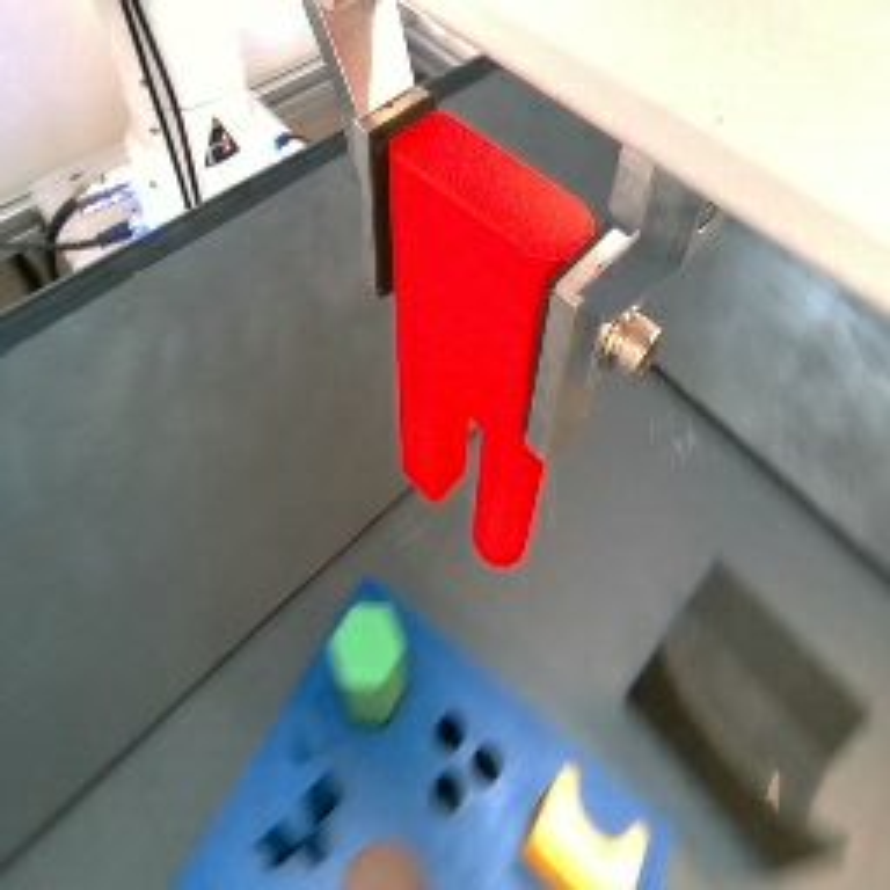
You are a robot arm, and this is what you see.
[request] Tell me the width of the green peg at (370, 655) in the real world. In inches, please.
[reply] 1.6 in
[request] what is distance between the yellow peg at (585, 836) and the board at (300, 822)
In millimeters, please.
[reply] 164 mm
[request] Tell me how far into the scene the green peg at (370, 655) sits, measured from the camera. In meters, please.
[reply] 0.309 m
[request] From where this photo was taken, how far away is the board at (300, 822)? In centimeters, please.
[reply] 32.0 cm
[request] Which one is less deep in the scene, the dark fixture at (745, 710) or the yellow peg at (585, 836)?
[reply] the yellow peg
